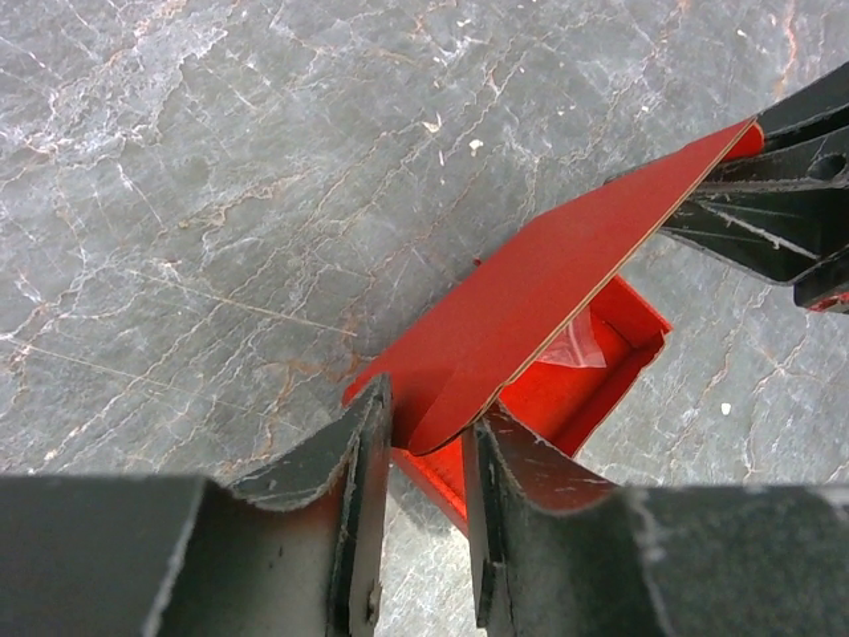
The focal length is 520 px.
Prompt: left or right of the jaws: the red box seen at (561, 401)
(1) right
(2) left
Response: (1) right

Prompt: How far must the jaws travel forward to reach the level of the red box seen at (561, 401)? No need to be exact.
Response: 4 centimetres

